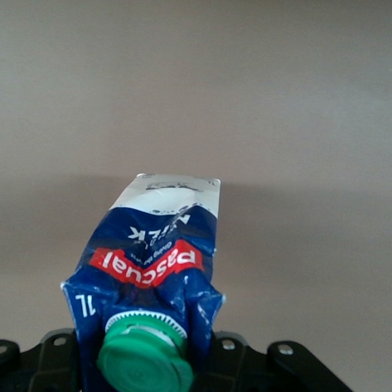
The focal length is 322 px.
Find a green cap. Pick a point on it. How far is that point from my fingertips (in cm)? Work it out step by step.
Where the fingertips would meet: pixel (148, 317), depth ≈ 16.4 cm
Green cap: pixel (147, 361), depth ≈ 10.0 cm
Forward = object depth - fingertip depth = 10.0 - 16.4 = -6.4 cm
Right of the fingertips ≈ 0.4 cm
Down from the fingertips ≈ -0.9 cm
Distance = sqrt(forward^2 + right^2 + down^2) = sqrt((-6.4)^2 + 0.4^2 + (-0.9)^2) = 6.5 cm
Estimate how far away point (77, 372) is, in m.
0.099
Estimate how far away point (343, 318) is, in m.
0.486
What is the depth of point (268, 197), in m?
0.437
